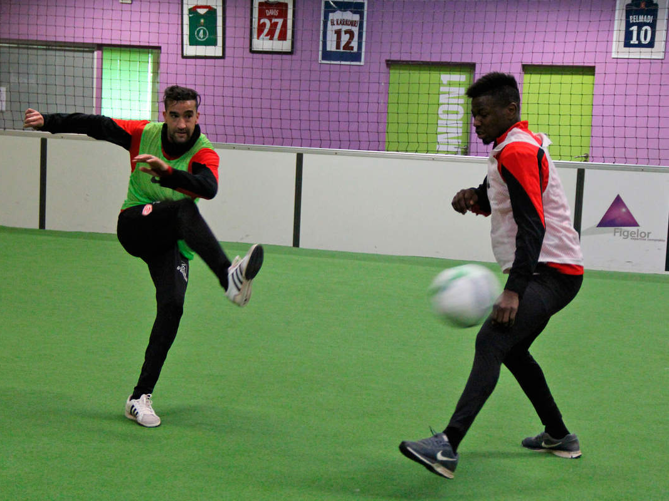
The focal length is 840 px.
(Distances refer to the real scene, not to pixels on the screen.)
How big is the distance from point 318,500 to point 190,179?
125 centimetres

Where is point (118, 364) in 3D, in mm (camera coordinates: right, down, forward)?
(-1086, 571, 4201)

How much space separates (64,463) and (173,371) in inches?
51.7

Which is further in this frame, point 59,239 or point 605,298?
point 59,239

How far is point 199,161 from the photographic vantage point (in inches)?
133

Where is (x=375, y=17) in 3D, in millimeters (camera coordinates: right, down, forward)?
(571, -3262, 11728)

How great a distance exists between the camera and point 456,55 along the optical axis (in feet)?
38.2

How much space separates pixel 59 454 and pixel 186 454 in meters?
0.44

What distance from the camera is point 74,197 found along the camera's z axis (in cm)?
912

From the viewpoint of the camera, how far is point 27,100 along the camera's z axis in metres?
12.8

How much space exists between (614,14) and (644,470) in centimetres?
952

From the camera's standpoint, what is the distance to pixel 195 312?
5502 millimetres

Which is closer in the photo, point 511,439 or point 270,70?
point 511,439

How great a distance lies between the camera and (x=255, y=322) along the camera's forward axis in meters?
5.29

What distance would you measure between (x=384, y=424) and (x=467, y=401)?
77cm

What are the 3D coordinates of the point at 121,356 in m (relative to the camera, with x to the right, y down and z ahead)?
(-1.11, 0.55, 4.35)

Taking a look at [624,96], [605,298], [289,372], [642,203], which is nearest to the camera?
[289,372]

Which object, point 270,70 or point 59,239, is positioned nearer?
point 59,239

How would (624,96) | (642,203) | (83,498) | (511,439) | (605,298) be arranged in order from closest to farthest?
(83,498) → (511,439) → (605,298) → (642,203) → (624,96)

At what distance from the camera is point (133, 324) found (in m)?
5.10

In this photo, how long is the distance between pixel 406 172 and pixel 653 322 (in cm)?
337

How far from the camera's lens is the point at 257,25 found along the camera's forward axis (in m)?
12.0

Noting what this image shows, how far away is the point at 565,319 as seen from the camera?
577cm
